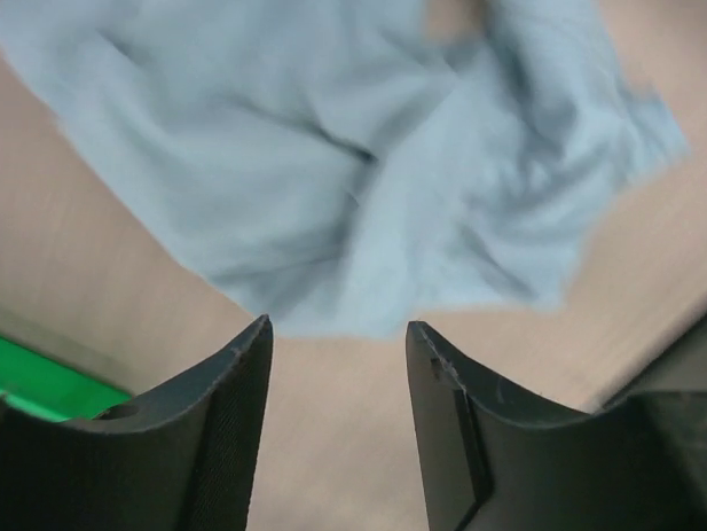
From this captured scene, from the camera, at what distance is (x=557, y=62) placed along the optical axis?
0.27 meters

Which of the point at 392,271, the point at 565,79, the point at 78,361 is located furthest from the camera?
the point at 78,361

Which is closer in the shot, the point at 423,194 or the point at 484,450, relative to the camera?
the point at 484,450

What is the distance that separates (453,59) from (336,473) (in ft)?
1.28

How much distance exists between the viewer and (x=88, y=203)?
0.35 metres

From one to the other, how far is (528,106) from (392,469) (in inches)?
13.85

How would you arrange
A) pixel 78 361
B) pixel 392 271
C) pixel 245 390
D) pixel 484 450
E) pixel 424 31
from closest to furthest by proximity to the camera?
1. pixel 484 450
2. pixel 245 390
3. pixel 424 31
4. pixel 392 271
5. pixel 78 361

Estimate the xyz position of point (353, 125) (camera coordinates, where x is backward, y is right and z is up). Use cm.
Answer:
(-31.4, 0.0, 9.7)

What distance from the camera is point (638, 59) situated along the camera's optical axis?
0.931 feet

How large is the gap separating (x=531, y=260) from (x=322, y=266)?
0.15m

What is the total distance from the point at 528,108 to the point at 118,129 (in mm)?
287

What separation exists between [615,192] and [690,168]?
63 millimetres

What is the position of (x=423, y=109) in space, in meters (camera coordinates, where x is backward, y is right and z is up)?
(-0.306, 0.047, 0.106)

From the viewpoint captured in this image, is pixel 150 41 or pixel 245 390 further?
pixel 150 41

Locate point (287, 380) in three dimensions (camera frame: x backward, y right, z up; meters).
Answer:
(-0.409, -0.061, -0.105)

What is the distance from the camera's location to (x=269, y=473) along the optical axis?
0.46 m

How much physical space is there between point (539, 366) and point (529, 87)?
22.7cm

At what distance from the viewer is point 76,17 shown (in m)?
0.30

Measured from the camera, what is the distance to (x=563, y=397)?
39.3 cm

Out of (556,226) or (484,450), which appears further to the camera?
(556,226)

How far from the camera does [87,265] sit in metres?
0.38

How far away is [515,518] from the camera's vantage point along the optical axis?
62mm

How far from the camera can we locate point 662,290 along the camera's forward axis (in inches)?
13.58
